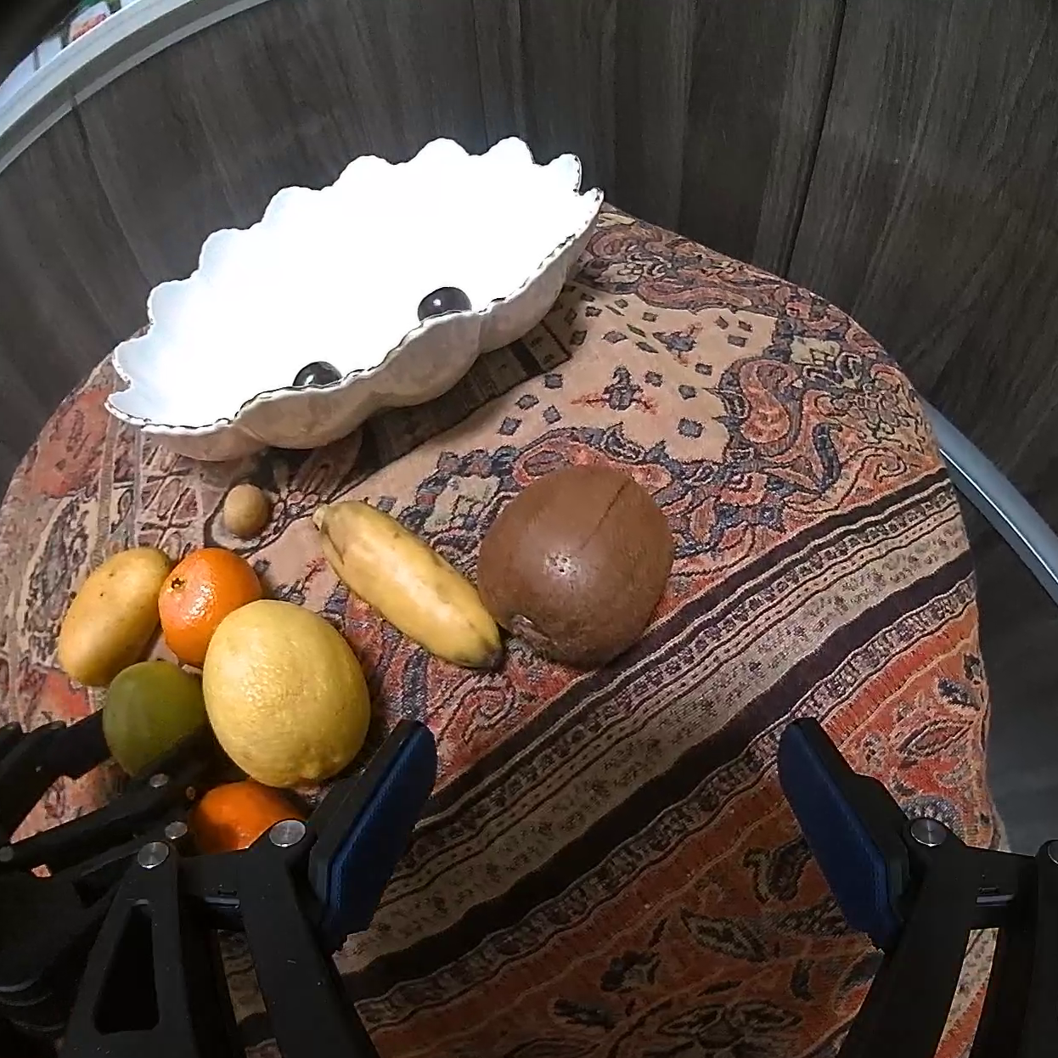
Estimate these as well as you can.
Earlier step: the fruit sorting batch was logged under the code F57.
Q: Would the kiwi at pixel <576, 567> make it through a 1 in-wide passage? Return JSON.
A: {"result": false}
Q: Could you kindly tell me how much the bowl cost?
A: Sorry, the photo can't show its price.
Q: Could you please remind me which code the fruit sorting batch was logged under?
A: The batch was logged under the code F57.
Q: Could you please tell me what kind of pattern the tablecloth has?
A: Ornate floral pattern with stripes
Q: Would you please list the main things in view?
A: White scalloped bowl, assorted fruit, patterned cloth, gripper fingers
